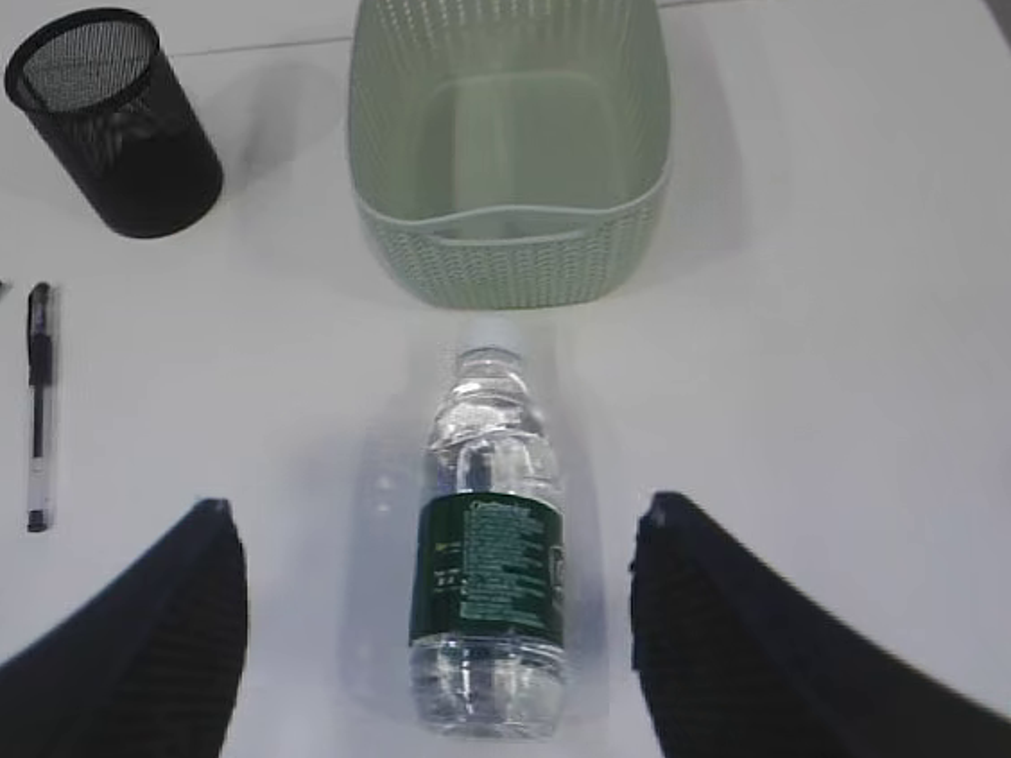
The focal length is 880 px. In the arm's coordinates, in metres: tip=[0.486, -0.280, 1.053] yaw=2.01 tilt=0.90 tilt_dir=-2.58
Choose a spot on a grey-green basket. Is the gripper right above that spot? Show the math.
Grey-green basket: pixel (509, 120)
Where the gripper would land: (518, 680)
Error right in the image ≈ 0.008 m
Error up in the image ≈ 0.325 m
Image right, in the arm's axes = (cos(yaw), sin(yaw)) = (cos(2.01), sin(2.01)) = (-0.425, 0.905)
Image up, in the arm's axes = (-sin(yaw), cos(yaw)) = (-0.905, -0.425)
Move = error right × image right + error up × image up = 0.008 × (-0.425, 0.905) + 0.325 × (-0.905, -0.425) = (-0.298, -0.131) m
Goal = tip + move = (0.486, -0.280) + (-0.298, -0.131) = (0.188, -0.411) m
Length of the move = √((-0.298)² + (-0.131)²) = 0.326 m
Lined up (within 0.02 m)? 0.326 ≥ 0.02, so no
